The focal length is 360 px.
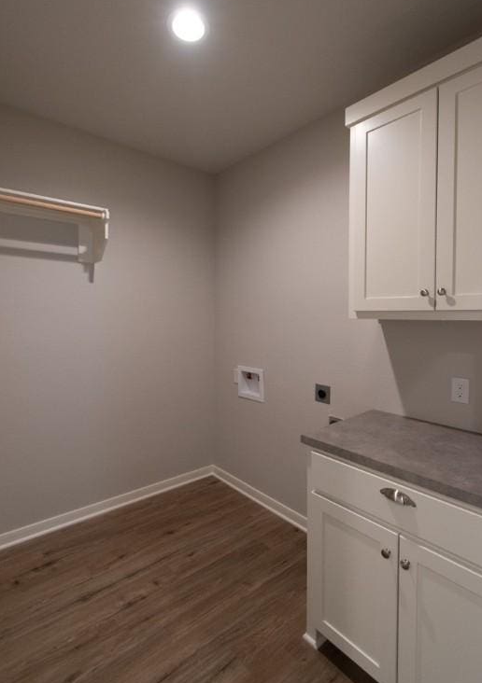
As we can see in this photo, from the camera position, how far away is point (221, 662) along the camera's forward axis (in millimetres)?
1433

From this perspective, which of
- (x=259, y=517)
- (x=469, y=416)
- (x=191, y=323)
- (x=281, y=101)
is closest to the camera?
(x=469, y=416)

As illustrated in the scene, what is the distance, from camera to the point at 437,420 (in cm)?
168

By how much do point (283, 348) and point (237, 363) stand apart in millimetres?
516

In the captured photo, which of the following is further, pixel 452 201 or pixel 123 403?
pixel 123 403

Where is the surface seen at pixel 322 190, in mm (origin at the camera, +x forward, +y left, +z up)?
(2149, -490, 904)

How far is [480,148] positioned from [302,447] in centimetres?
180

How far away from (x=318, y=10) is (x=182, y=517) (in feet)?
9.26

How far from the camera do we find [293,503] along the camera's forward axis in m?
2.40

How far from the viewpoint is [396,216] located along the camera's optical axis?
149cm

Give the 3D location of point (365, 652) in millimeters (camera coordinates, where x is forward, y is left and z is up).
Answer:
(1294, -455, -1140)

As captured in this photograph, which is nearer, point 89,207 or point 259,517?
point 89,207

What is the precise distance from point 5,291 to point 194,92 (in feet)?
5.06

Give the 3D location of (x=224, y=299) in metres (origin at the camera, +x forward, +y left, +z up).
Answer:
(2.95, 0.14, 0.34)

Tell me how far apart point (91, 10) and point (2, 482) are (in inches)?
94.5

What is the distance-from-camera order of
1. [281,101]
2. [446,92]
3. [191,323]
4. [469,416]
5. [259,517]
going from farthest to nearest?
[191,323] → [259,517] → [281,101] → [469,416] → [446,92]

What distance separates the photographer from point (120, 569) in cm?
196

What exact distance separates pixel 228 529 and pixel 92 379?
1.35 m

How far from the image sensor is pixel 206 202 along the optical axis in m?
2.97

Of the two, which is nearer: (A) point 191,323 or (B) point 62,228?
(B) point 62,228

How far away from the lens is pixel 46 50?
1609 millimetres

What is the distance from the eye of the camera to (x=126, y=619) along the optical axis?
1.63 metres

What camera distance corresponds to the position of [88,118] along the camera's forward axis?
2.14 meters
